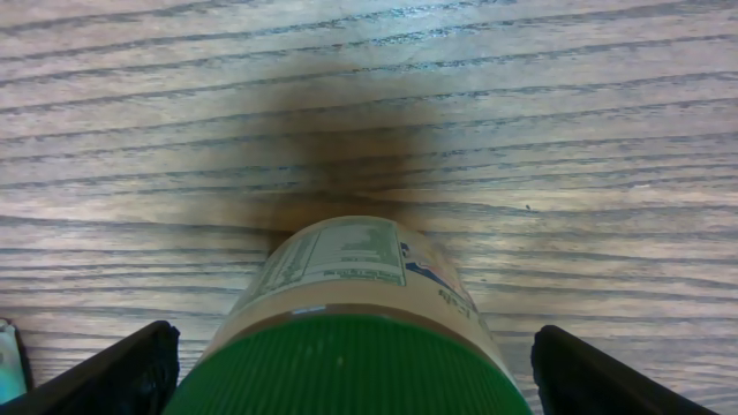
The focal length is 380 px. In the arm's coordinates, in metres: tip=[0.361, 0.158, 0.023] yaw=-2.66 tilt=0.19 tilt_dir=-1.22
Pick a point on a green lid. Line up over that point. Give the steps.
Green lid: at (331, 363)
Going straight down, the gripper lands at: (363, 290)
Offset right in the picture ≈ -0.005 m
Offset up in the picture ≈ 0.020 m (as if seen from straight overhead; perspective puts the point's pixel below the landing spot)
Picture right, in the arm's axes = (cos(yaw), sin(yaw)) = (cos(-2.66), sin(-2.66)) = (-0.886, -0.463)
Picture up, in the arm's axes = (-sin(yaw), cos(yaw)) = (0.463, -0.886)
Move = offset right · picture right + offset up · picture up = -0.005 · (-0.886, -0.463) + 0.020 · (0.463, -0.886) = (0.014, -0.015) m
Target = tip + move = (0.361, 0.158) + (0.014, -0.015) = (0.375, 0.143) m
Length of the move = √(0.014² + (-0.015)²) = 0.021 m
Lined up already (within 0.02 m)? 0.021 ≥ 0.02, so no
